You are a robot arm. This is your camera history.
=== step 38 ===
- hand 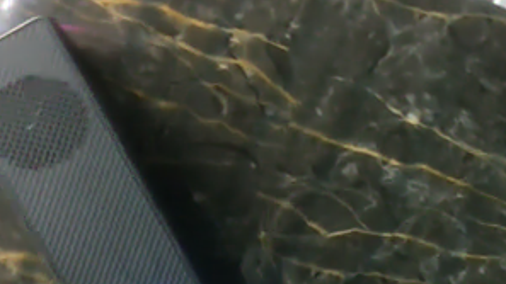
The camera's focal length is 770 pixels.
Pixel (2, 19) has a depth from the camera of 16.5 inches.
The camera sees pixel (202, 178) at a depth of 16.0 inches.
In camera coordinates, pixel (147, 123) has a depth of 16.1 inches.
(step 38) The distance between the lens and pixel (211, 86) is 16.1 inches.
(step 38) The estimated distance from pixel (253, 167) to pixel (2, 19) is 6.0 inches.
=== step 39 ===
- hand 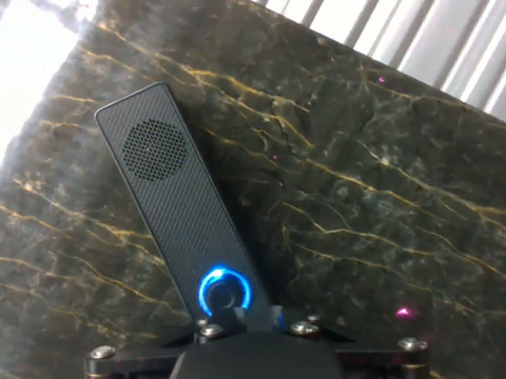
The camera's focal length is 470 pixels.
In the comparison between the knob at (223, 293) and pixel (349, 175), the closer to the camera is the knob at (223, 293).
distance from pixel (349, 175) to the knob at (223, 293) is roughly 5.6 inches
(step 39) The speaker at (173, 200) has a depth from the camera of 13.4 inches.
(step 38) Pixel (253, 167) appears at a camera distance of 15.9 inches.
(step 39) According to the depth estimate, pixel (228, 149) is 15.6 inches from the camera.
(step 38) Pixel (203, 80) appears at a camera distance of 16.1 inches.
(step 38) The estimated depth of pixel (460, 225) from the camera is 15.5 inches.
